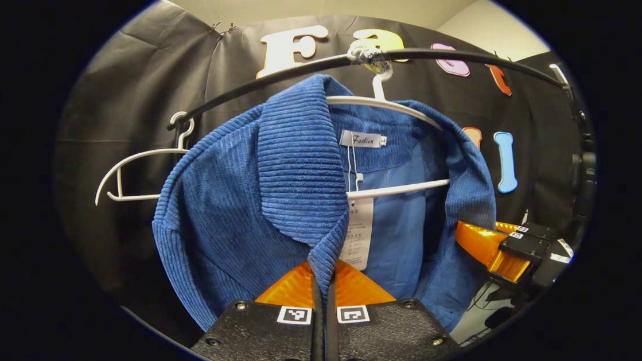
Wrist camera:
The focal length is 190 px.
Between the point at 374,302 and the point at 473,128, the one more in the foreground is the point at 374,302.
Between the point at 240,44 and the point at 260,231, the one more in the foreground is the point at 260,231.
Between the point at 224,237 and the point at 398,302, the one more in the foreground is the point at 398,302.
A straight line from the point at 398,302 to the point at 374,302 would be 1.6cm long.
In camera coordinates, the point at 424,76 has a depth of 45.0cm.
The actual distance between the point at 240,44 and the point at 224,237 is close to 81.9cm.
